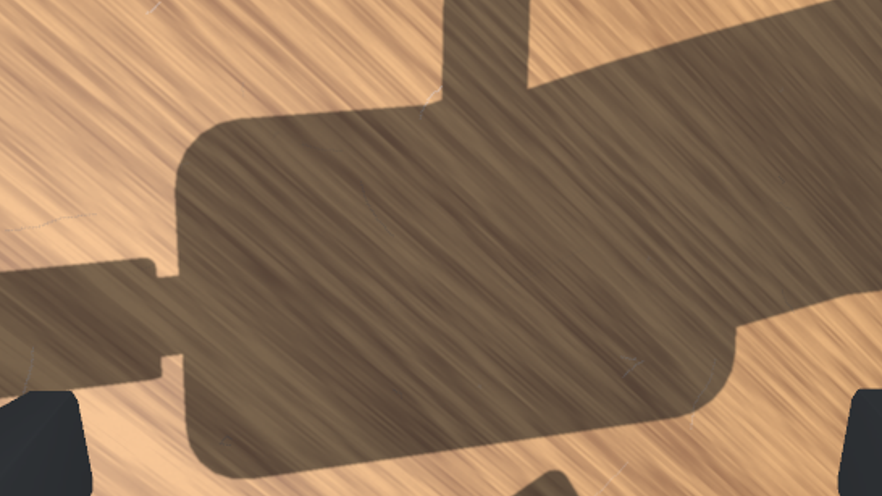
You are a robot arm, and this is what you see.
Q: What's the lateral misalignment of pixel (835, 290) relative to the jaws?
A: 73 mm to the right
Q: lateral offset of pixel (613, 151) from the gripper fingers?
A: 27 mm to the right
Q: Estimate how far from the lens pixel (613, 151) is.
A: roughly 147 mm
Q: How far should the end effector advance along its axis to be level with pixel (835, 290)?
A: roughly 56 mm
Q: Up or down in the image to point at pixel (613, 151)?
A: up
